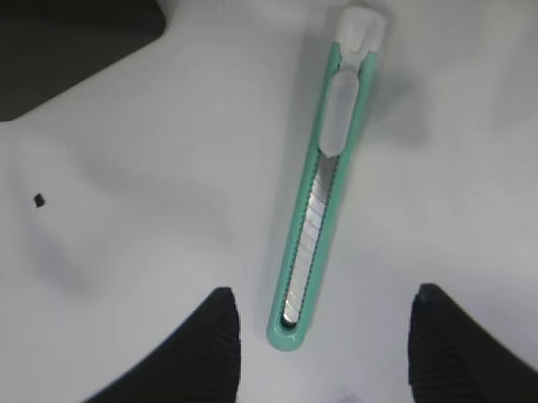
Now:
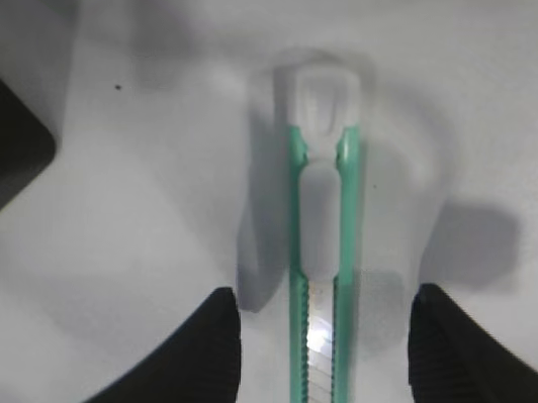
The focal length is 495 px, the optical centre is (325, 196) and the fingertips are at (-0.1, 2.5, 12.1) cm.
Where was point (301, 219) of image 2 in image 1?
[326, 108]
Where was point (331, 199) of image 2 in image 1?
[349, 98]
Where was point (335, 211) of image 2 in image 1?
[350, 107]
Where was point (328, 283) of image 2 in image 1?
[333, 159]
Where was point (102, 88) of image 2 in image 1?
out of view
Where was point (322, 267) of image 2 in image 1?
[331, 146]
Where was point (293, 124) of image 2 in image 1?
[335, 42]
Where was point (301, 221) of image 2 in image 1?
[326, 110]
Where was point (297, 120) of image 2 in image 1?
[339, 39]
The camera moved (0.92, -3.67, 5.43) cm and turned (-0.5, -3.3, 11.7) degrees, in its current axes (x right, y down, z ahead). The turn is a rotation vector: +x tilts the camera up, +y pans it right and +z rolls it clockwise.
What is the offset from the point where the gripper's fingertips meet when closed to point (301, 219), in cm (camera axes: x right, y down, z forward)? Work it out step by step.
Match in image 1: (326, 108)
Lens distortion: small
Corrected for the turn = (326, 108) rotated by (0.5, 3.3, -11.7) degrees = (336, 102)
Parallax in y = 102 - 219 = -117 px
Pixels from centre = 102 - 196 = -94 px
Depth = (focal length · move down - pixels from centre · move ahead) / parallax = (495 · (-3.67) - (-94) · 5.43) / (-117) = (-1816.65 - (-510.42)) / (-117) = -1306.23 / (-117) = 11.2 cm
Right of the camera = (x - centre x) · depth / focal length = (301 - 325) · 11.2 / 495 = -0.5 cm
Down from the camera = (y - centre y) · depth / focal length = (219 - 196) · 11.2 / 495 = 0.5 cm
From the fingertips = (right, down, depth) - fingertips = (-0.5, 0.5, 11.2) - (-0.1, 2.5, 12.1) = (-0.4, -2.0, -0.9) cm
Would closing now pinch that exact spot? no
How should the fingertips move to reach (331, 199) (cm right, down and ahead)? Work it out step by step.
Match in image 1: (349, 98)
Lens distortion: small
Corrected for the turn = (349, 98) rotated by (0.5, 3.3, -11.7) degrees = (357, 87)
Parallax in y = 87 - 199 = -112 px
Pixels from centre = 87 - 196 = -109 px
Depth = (focal length · move down - pixels from centre · move ahead) / parallax = (495 · (-3.67) - (-109) · 5.43) / (-112) = (-1816.65 - (-591.87)) / (-112) = -1224.78 / (-112) = 10.9 cm
Right of the camera = (x - centre x) · depth / focal length = (331 - 325) · 10.9 / 495 = 0.1 cm
Down from the camera = (y - centre y) · depth / focal length = (199 - 196) · 10.9 / 495 = 0.1 cm
From the fingertips = (right, down, depth) - fingertips = (0.1, 0.1, 10.9) - (-0.1, 2.5, 12.1) = (0.2, -2.4, -1.2) cm
Would closing now pinch that exact spot? no
